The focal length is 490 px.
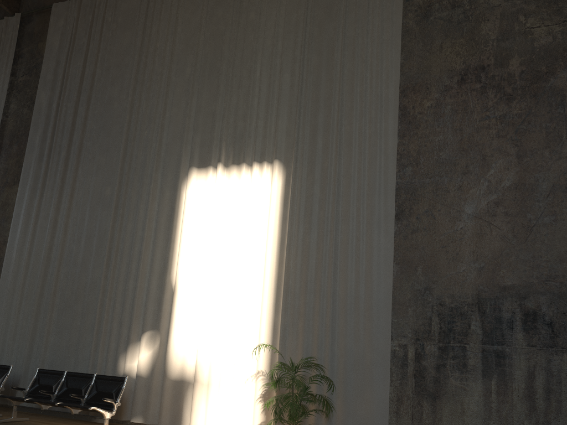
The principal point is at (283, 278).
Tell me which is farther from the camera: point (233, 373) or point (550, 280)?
point (233, 373)

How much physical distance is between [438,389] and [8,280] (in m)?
8.27

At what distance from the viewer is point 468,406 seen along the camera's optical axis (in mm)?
6310

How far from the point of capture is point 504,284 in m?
6.44

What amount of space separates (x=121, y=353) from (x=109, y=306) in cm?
89

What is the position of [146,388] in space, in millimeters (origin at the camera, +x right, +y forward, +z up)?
(-2247, 7978, -1813)

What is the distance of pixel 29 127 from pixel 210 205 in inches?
207

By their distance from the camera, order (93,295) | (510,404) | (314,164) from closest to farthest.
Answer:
1. (510,404)
2. (314,164)
3. (93,295)

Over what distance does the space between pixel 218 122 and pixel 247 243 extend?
7.75 feet

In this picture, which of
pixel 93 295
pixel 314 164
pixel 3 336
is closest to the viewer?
pixel 314 164

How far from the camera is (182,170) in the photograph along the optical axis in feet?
28.1

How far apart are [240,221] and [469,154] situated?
141 inches

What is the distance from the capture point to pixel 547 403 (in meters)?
5.99

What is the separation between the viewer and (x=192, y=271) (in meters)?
8.09

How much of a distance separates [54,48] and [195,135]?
4.60m

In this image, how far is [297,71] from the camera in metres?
8.11

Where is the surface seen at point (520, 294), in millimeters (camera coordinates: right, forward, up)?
(3092, 6342, -207)

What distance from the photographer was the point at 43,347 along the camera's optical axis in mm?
8888

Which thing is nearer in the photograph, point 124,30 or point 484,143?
point 484,143

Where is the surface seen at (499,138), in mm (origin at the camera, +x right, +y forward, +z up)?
(3030, 6837, 1971)

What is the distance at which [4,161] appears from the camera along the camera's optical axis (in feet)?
34.9

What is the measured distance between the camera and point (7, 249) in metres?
9.77

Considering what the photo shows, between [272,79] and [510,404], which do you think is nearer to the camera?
[510,404]
